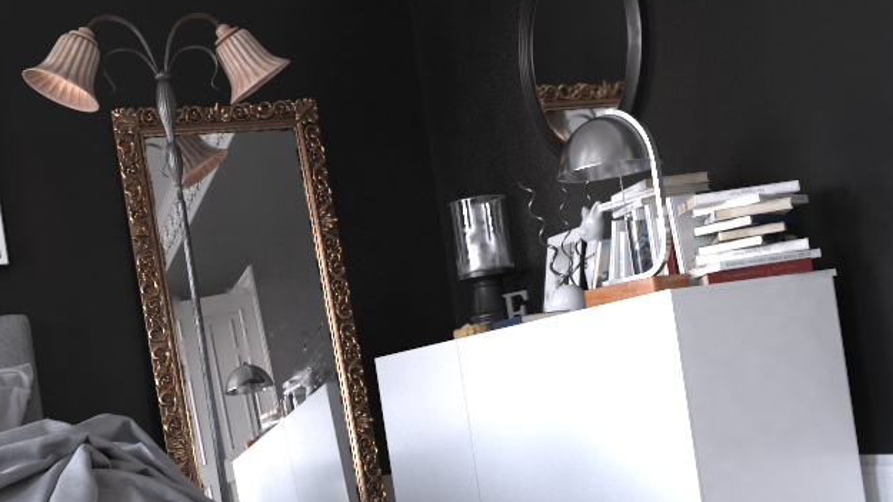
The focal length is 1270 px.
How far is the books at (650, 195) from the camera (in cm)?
420.6
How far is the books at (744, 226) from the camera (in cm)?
376.3
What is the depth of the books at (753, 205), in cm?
377.1
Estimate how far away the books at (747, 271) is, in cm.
372.6
